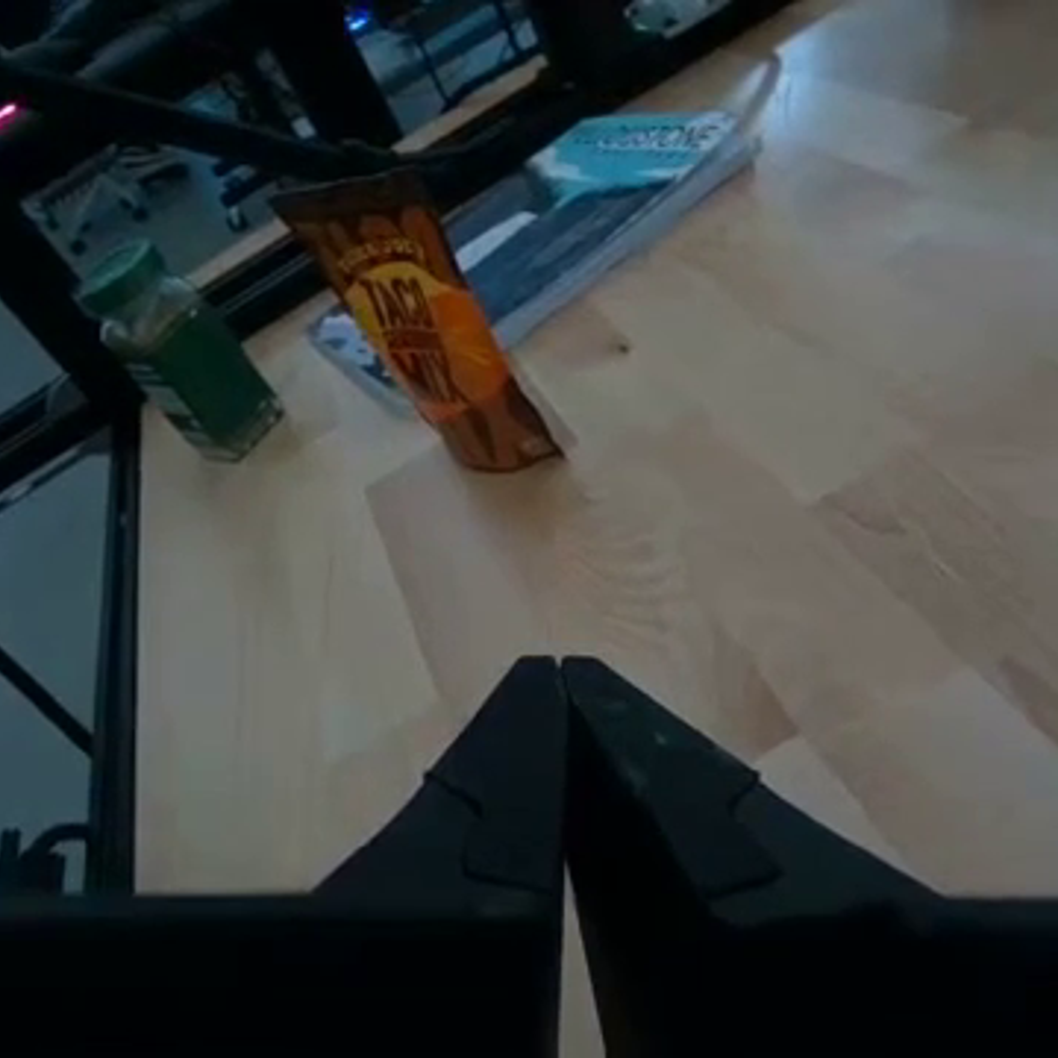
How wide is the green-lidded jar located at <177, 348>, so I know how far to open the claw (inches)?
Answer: 1.9 in
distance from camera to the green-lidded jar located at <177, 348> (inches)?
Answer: 18.1 in
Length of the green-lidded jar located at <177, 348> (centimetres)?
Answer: 11.3 cm
